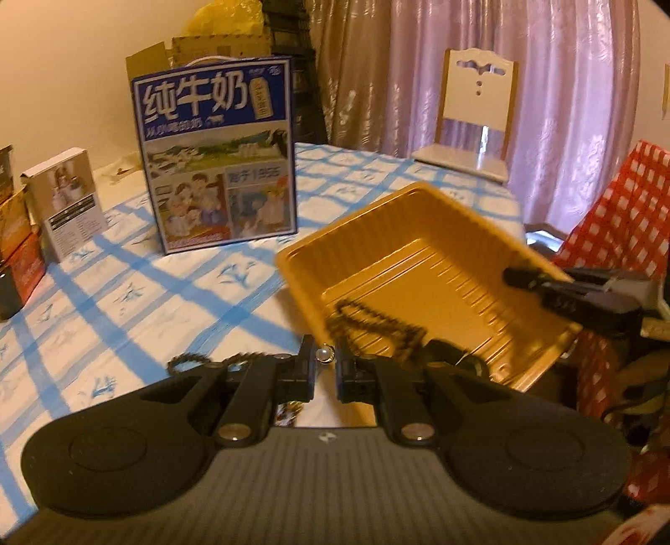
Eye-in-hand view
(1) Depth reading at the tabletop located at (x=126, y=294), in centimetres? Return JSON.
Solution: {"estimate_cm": 37.8}
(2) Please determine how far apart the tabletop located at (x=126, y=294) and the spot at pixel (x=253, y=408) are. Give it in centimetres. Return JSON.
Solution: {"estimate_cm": 40.8}
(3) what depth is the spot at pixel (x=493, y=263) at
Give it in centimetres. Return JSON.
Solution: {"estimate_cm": 30.4}
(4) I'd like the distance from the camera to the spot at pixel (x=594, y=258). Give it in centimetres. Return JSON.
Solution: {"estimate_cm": 63.6}
